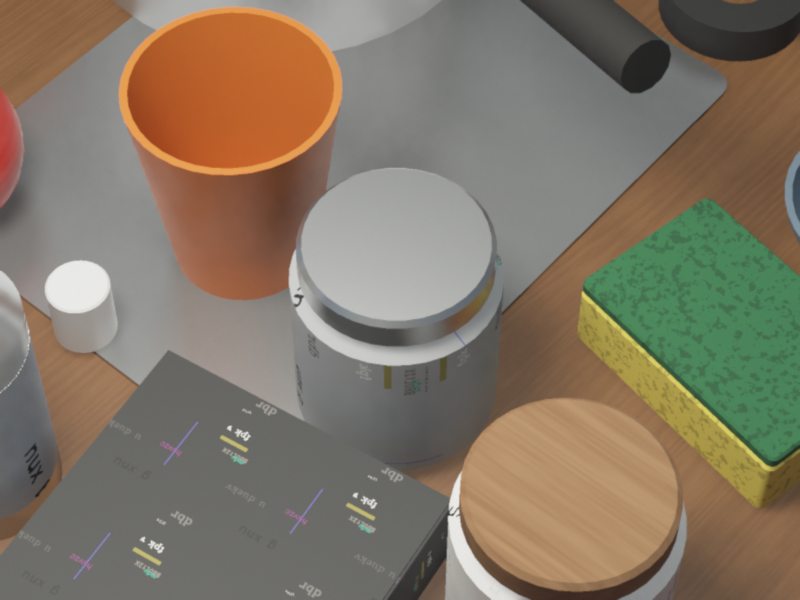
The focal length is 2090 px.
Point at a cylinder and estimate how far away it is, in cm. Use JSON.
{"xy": [81, 306], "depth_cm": 80.5}
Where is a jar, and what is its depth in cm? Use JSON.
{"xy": [397, 316], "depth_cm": 71.9}
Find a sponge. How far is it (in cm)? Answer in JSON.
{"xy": [708, 343], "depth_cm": 78.8}
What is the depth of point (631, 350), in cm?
80.1
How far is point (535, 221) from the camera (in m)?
0.866
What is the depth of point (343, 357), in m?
0.735
